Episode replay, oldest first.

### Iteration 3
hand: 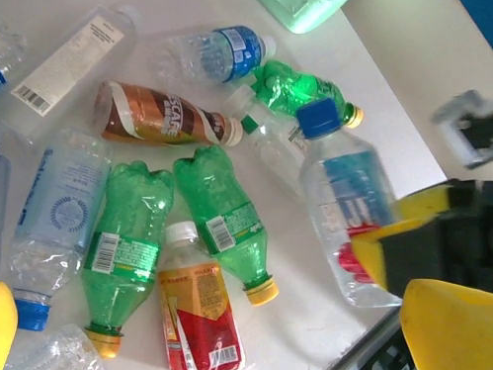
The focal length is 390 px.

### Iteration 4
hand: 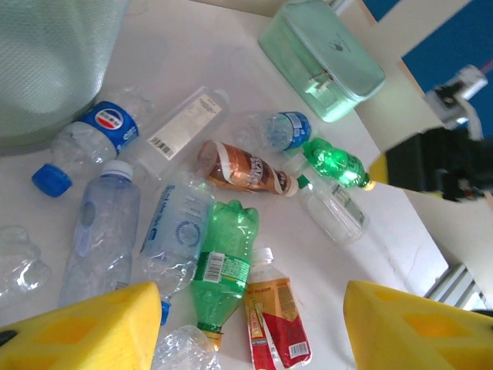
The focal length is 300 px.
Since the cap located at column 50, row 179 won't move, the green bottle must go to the left in the image to meet it.
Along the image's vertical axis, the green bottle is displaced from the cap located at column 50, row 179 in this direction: down.
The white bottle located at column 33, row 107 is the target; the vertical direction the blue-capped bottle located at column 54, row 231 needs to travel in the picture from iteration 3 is up.
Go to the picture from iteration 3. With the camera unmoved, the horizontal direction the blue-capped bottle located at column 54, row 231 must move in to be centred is right.
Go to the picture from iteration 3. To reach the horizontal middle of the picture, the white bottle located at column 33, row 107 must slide right.
